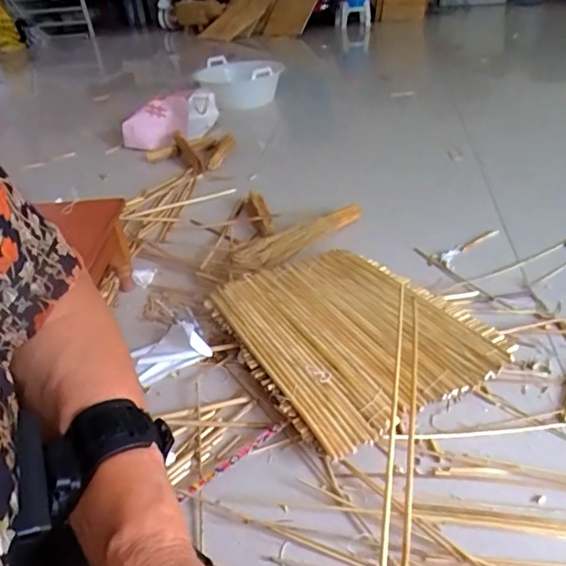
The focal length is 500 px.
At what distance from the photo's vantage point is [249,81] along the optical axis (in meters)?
1.989

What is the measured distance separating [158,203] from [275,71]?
80.0 centimetres

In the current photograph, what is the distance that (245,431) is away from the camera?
32.77 inches

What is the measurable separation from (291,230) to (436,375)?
0.490m

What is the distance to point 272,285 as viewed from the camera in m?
1.082

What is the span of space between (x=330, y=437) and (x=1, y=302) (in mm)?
590

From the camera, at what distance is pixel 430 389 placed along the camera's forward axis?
81.7 centimetres

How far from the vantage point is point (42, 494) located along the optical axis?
0.822ft

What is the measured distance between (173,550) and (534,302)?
0.987m

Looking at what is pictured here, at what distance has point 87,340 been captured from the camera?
313 mm

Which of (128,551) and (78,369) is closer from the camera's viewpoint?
(128,551)

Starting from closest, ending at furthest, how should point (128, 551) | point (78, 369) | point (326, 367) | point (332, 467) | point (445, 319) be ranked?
point (128, 551), point (78, 369), point (332, 467), point (326, 367), point (445, 319)

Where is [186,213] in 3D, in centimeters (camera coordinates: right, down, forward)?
(-27.7, -20.0, 144.4)

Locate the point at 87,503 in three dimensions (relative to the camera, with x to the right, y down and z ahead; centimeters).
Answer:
(-10.0, 11.3, 25.6)

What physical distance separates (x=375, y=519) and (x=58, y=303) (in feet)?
1.819

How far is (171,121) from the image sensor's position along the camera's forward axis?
1.820 metres

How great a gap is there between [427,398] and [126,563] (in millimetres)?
664

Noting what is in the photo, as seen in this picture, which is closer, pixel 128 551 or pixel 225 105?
pixel 128 551

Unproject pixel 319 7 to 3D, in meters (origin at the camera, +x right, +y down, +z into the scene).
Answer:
(0.163, -1.244, 2.262)

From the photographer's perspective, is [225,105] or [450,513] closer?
[450,513]

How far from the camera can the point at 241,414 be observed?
0.867 meters

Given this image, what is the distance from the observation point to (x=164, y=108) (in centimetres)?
184.1

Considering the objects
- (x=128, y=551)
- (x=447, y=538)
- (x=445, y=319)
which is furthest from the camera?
(x=445, y=319)
